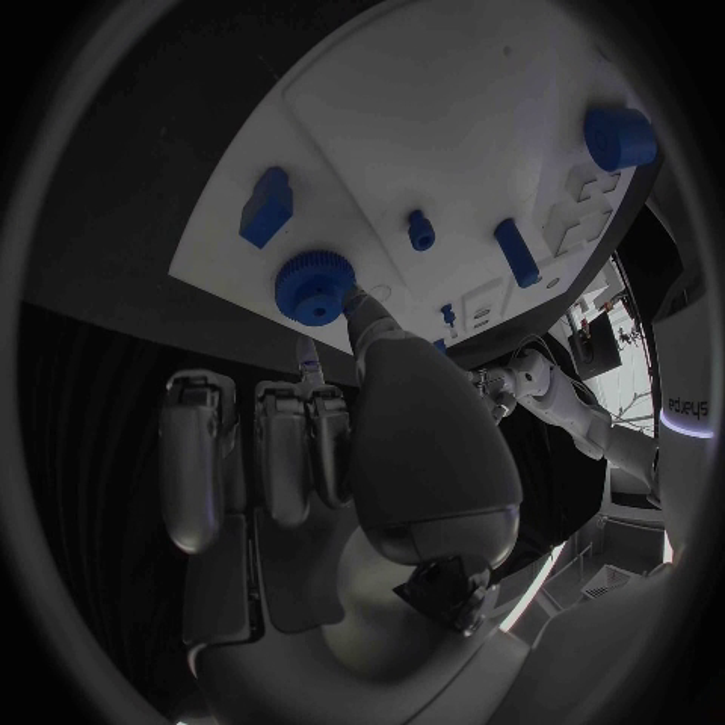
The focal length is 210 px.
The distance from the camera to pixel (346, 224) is 109 millimeters.
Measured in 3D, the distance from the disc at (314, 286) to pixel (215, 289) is 76 millimeters.
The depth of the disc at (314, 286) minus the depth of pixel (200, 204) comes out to 54 millimeters.
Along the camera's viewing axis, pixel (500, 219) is 103 millimeters out.
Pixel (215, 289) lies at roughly 122 millimeters from the camera.
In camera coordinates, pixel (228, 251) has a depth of 101 millimeters.
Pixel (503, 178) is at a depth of 78 millimeters.
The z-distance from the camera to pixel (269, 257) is 115 millimeters.
